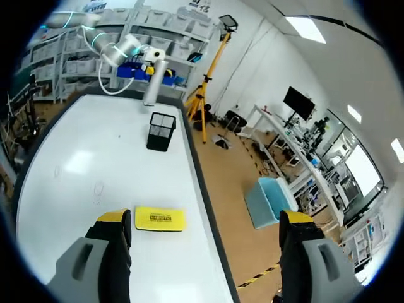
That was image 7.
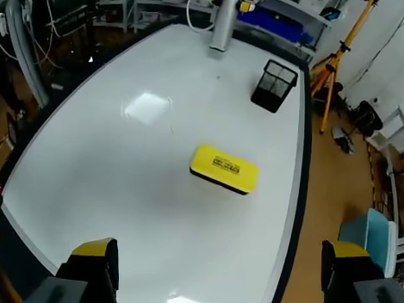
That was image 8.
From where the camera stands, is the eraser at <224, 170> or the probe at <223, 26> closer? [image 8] The eraser.
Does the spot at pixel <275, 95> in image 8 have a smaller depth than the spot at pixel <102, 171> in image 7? No.
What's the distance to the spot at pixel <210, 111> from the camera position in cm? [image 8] 38.8 cm.
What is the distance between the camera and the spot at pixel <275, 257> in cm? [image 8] 24.3 cm.
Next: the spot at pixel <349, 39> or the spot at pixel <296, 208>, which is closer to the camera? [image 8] The spot at pixel <296, 208>.
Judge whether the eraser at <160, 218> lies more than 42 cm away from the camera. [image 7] No.
